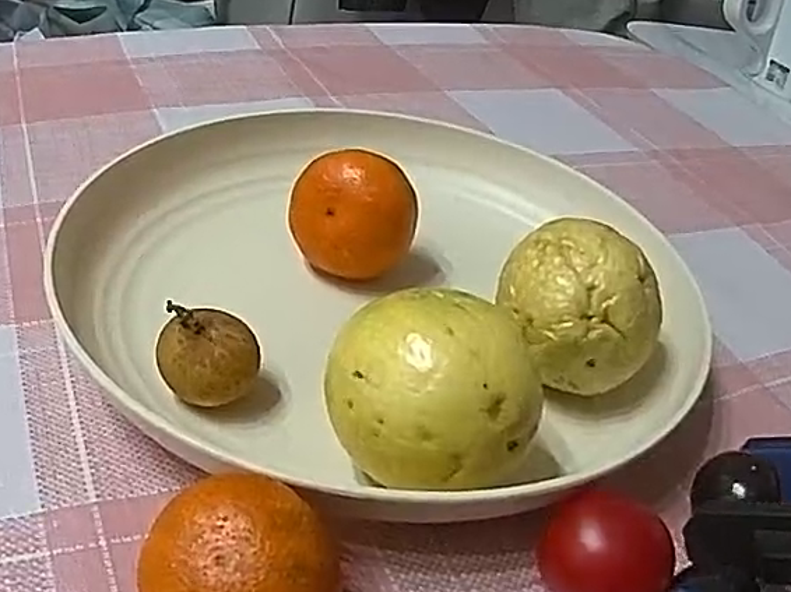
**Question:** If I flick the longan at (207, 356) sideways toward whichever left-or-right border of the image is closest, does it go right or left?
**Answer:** Left

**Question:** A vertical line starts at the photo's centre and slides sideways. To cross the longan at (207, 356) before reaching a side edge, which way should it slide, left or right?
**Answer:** Left

